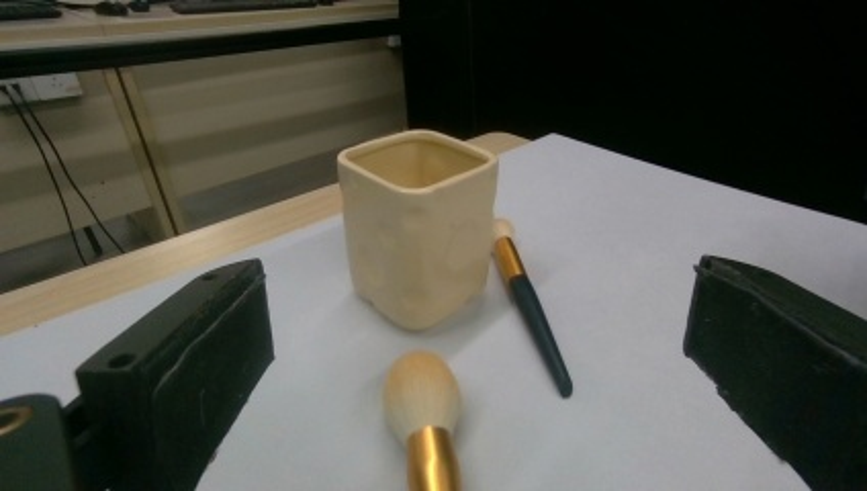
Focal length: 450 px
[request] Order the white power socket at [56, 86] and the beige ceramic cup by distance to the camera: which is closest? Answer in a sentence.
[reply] That's the beige ceramic cup.
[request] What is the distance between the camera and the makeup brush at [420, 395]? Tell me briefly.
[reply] Around 8.5 inches.
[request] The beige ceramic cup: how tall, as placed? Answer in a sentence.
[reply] I'd say 4.3 inches.
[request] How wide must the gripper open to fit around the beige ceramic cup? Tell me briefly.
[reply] Close to 3.6 inches.
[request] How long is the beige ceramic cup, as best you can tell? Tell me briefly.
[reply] Somewhere around 5.3 inches.
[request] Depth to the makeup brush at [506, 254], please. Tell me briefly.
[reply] 13.8 inches from the camera.
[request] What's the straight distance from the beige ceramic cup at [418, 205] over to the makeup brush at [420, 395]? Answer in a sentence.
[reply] I'd say 3.9 inches.
